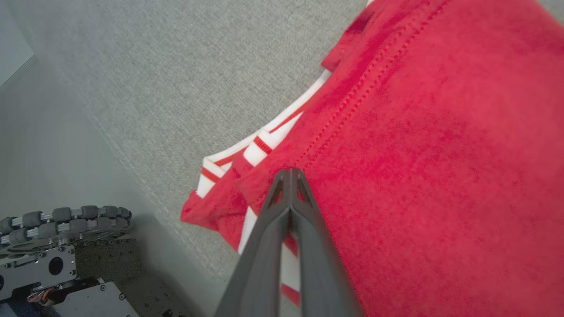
depth to the point at <245, 54> (millimetres) ... 128
depth to the point at <204, 256> (millimetres) ... 123
depth to the point at <110, 64> (millimetres) ... 149
depth to the point at <192, 88> (millimetres) ... 131
depth to the point at <157, 93> (millimetres) ... 136
